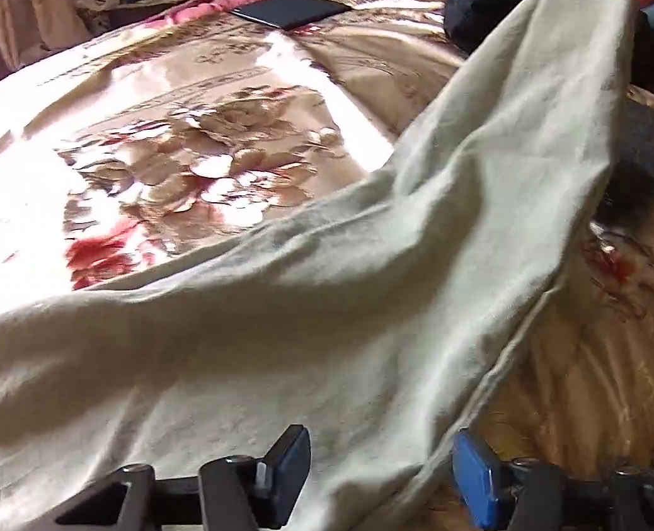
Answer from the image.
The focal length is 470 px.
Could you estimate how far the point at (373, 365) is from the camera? Depth: 7.0 in.
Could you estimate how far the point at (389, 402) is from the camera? Depth: 6.6 in.
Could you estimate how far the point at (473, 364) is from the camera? Depth: 6.4 in.
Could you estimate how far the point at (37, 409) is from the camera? Depth: 6.4 in.
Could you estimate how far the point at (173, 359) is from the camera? Depth: 7.0 in.
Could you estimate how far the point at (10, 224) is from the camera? Depth: 12.8 in.
